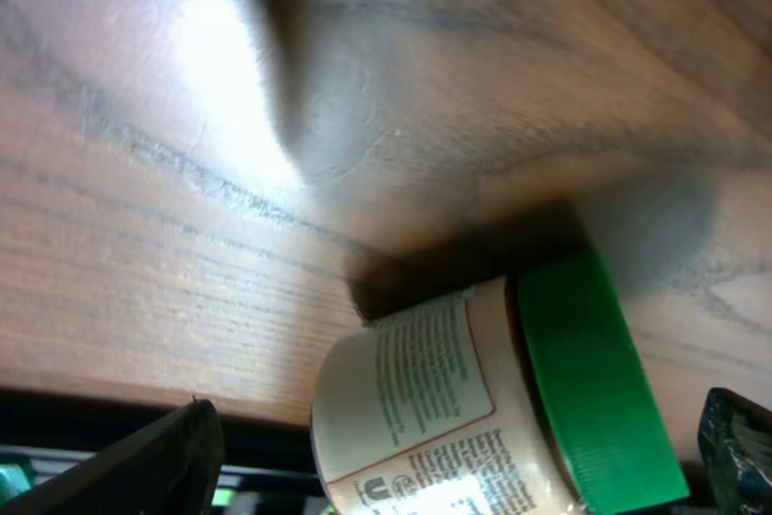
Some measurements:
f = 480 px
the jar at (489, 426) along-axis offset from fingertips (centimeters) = 1.3
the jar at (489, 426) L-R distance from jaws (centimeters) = 0.9 to the right
